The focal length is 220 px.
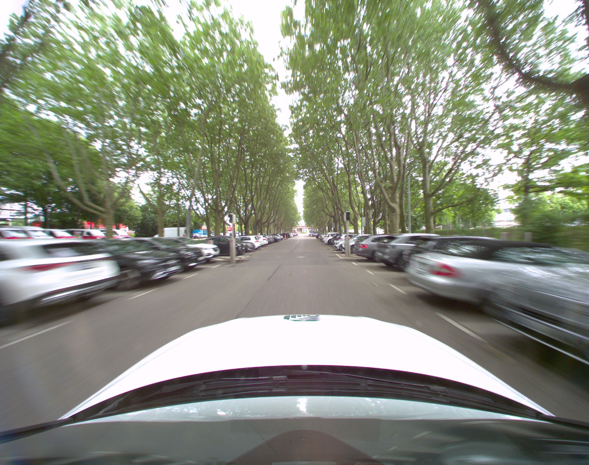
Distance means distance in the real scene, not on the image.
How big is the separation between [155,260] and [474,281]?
831 centimetres

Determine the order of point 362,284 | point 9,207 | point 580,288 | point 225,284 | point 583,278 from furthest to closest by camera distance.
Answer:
point 9,207 → point 225,284 → point 362,284 → point 583,278 → point 580,288

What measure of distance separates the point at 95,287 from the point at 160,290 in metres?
1.53

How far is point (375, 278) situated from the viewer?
7215 mm

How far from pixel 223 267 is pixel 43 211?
136ft

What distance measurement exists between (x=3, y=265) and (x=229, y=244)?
1239 cm

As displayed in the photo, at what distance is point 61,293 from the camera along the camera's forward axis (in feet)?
14.3

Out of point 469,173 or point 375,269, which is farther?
point 469,173

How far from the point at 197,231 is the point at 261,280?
69.5 metres

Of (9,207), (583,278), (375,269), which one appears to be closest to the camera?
(583,278)

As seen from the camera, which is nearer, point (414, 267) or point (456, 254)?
point (456, 254)

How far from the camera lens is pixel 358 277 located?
24.2 feet

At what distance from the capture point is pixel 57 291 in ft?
14.1

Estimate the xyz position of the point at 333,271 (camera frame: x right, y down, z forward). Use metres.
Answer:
(1.33, 1.55, 8.50)

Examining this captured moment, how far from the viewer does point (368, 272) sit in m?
8.23

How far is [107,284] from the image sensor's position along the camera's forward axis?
5354 millimetres

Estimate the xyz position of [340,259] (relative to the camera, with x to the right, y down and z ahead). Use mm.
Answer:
(2398, 1582, 12558)

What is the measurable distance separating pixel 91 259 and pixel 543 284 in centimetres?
800

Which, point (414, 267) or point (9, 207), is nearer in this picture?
point (414, 267)

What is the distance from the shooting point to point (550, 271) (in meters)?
2.76

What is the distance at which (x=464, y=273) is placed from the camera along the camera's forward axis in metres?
4.21

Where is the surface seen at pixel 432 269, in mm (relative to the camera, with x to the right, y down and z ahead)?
(2757, 783, 4552)

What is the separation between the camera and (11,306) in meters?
4.07
